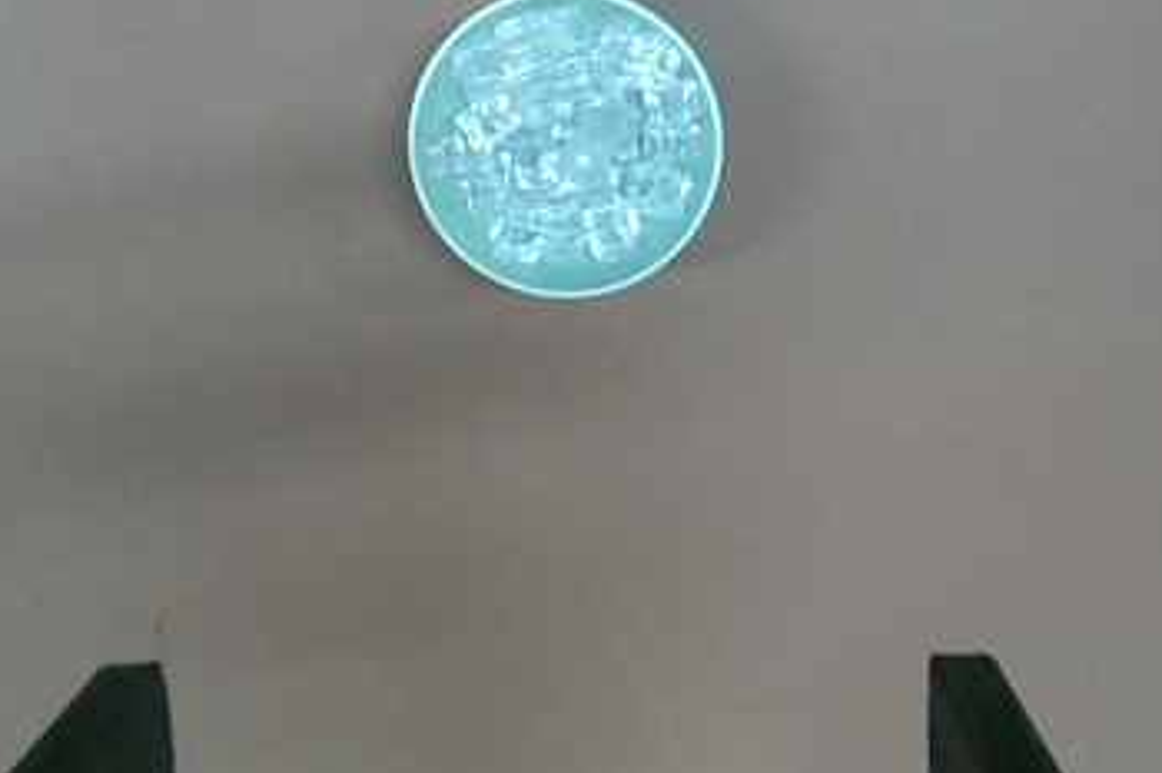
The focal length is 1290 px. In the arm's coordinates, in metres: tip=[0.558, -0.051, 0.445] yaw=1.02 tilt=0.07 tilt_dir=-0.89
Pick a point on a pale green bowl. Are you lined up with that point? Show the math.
Pale green bowl: at (566, 273)
Going straight down, the gripper lands at: (621, 183)
Offset right in the picture ≈ -0.026 m
Offset up in the picture ≈ -0.040 m
Picture right, in the arm's axes = (cos(yaw), sin(yaw)) = (cos(1.02), sin(1.02)) = (0.523, 0.852)
Picture up, in the arm's axes = (-sin(yaw), cos(yaw)) = (-0.852, 0.523)
Move = offset right × picture right + offset up × picture up = -0.026 × (0.523, 0.852) + (-0.040) × (-0.852, 0.523) = (0.020, -0.043) m
Goal = tip + move = (0.558, -0.051) + (0.020, -0.043) = (0.578, -0.094) m
Length of the move = √(0.020² + (-0.043)²) = 0.047 m
Lined up (within 0.02 m)? 0.047 ≥ 0.02, so no
